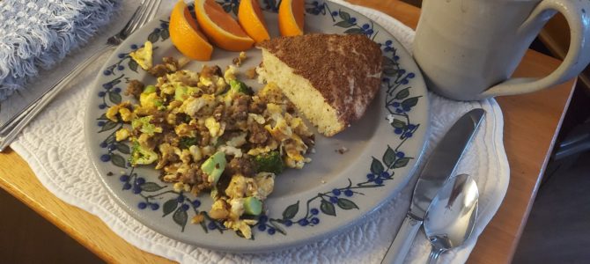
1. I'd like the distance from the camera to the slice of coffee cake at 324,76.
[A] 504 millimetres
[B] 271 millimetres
A
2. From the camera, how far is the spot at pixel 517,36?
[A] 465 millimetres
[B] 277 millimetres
A
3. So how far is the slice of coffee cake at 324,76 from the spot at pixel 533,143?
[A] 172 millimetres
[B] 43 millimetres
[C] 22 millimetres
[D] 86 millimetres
A
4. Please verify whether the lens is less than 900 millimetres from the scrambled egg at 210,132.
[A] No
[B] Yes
B
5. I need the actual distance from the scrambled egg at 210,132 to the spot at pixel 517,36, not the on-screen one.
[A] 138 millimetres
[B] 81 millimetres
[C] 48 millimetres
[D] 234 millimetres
D
